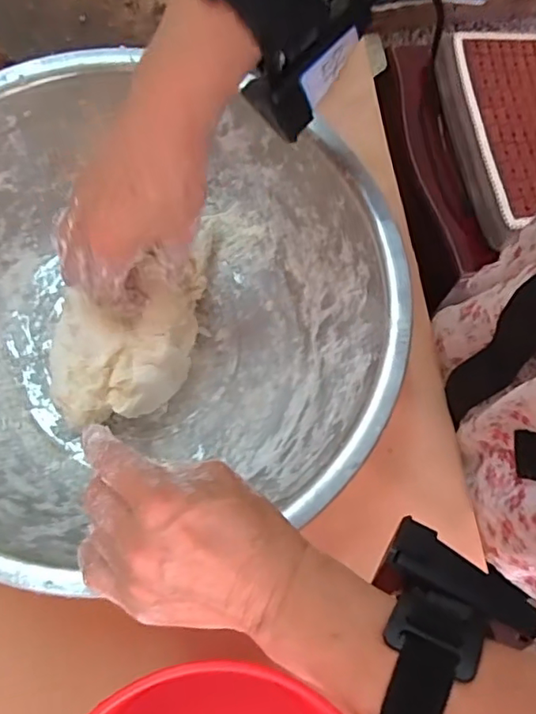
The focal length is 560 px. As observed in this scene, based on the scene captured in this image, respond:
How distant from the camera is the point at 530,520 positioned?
334 mm

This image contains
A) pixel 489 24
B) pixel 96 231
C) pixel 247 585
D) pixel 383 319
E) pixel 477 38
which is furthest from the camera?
pixel 489 24

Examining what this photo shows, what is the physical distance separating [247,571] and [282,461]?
0.13 m

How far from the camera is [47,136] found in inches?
16.08

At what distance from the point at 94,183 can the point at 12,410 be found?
0.617 feet

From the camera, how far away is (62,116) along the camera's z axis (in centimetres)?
40.4

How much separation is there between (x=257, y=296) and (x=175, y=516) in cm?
24.3

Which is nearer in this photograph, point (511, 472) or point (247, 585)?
point (247, 585)

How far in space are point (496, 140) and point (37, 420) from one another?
72.9cm

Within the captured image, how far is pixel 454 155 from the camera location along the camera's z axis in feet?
2.79

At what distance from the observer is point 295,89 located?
30.8 cm

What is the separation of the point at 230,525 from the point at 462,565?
0.389 feet

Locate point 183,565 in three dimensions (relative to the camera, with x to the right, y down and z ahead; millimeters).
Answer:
(-38, 93, 243)

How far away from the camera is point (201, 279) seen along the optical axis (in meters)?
0.42

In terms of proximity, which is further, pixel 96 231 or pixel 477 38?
pixel 477 38

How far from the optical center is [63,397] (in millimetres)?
368

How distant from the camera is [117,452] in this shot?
0.873 feet

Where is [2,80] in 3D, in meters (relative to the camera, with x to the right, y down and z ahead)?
(-0.176, -0.182, 0.374)

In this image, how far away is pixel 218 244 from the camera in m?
0.46

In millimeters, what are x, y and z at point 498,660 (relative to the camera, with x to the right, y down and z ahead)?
(87, 117, 213)

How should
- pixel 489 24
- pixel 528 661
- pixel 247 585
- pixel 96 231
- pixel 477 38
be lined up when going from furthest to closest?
pixel 489 24 > pixel 477 38 > pixel 96 231 > pixel 247 585 > pixel 528 661

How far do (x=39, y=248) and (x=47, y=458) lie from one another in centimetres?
17.0

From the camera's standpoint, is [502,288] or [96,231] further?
[502,288]
